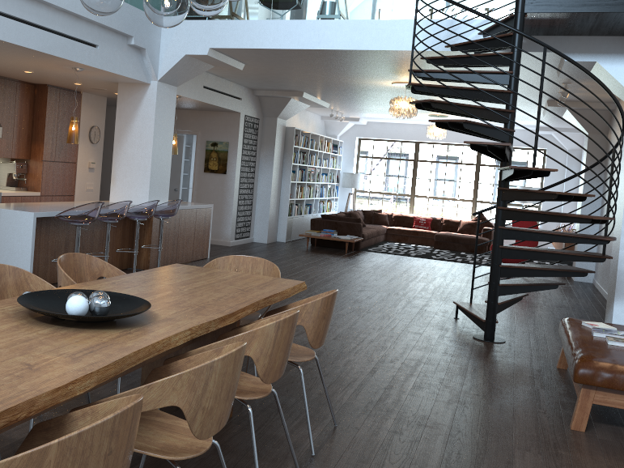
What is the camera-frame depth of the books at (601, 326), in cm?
561.1
